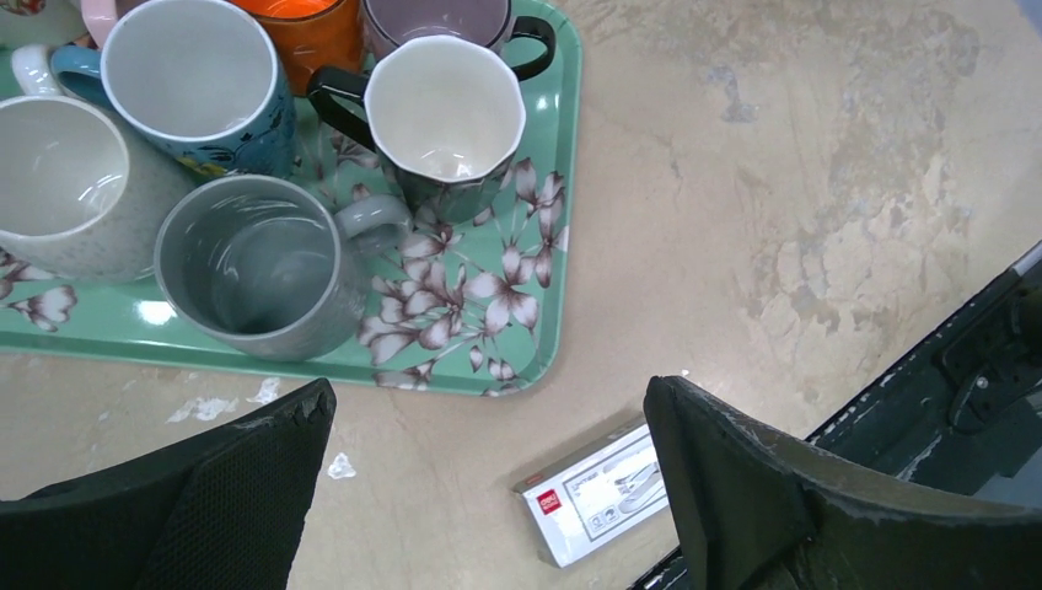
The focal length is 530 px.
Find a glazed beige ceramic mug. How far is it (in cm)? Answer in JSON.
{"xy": [92, 187], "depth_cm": 30.3}
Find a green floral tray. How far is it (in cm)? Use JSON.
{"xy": [461, 326], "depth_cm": 37.0}
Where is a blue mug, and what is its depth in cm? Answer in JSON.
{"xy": [197, 86], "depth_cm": 28.6}
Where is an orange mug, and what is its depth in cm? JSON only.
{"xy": [312, 27], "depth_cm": 30.6}
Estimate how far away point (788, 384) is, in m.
0.413
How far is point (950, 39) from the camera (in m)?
0.506
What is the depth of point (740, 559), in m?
0.102
